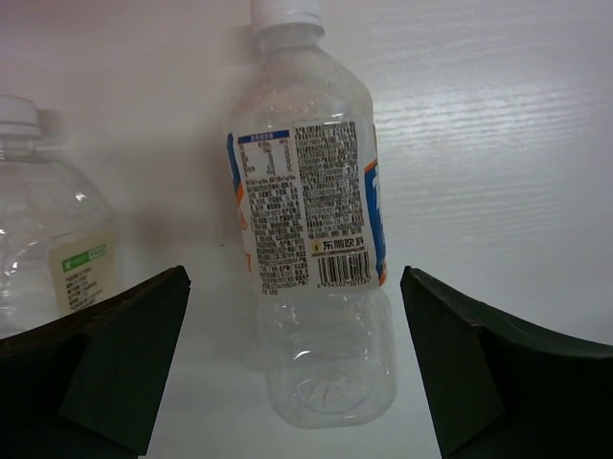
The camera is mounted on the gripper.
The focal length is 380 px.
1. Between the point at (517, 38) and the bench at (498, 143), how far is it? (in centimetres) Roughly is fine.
5 centimetres
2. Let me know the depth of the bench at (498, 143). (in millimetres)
205 millimetres
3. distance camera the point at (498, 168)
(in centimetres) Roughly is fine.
21 centimetres
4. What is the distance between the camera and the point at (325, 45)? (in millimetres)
198 millimetres
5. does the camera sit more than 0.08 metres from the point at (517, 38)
Yes
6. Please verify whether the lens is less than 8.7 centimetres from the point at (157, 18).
No
